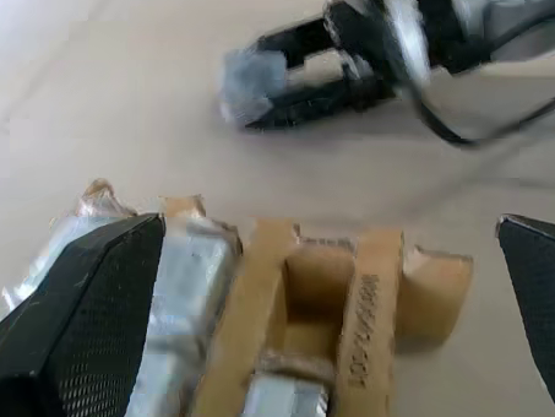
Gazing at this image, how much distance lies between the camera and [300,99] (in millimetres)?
283

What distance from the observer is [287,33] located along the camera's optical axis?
0.977ft

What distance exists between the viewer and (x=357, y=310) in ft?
0.558

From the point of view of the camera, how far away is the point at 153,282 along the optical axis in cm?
9.7

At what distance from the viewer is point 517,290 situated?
3.72 inches

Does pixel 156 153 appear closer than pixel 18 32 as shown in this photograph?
Yes

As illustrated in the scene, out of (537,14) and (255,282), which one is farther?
(537,14)

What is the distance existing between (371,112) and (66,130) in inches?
7.60

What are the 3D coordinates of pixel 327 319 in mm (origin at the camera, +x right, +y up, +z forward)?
(21, -46, 199)

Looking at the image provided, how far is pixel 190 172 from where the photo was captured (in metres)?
0.272

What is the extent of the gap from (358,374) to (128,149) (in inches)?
7.82

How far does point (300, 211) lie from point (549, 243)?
170mm

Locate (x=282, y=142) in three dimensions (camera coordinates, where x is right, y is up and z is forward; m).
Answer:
(0.003, 0.039, 0.283)

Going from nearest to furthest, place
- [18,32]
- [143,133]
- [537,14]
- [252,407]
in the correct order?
[252,407] → [537,14] → [143,133] → [18,32]

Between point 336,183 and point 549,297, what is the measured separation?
180 mm

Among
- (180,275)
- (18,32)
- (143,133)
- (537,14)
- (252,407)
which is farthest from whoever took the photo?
(18,32)

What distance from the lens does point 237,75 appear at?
0.962 feet

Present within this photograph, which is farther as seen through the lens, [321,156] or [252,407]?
[321,156]

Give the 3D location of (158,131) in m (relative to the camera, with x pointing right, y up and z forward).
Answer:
(-0.073, 0.047, 0.297)

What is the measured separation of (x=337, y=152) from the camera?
275mm

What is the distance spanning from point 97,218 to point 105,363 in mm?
136

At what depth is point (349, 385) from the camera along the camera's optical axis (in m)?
0.151

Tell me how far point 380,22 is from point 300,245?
129mm
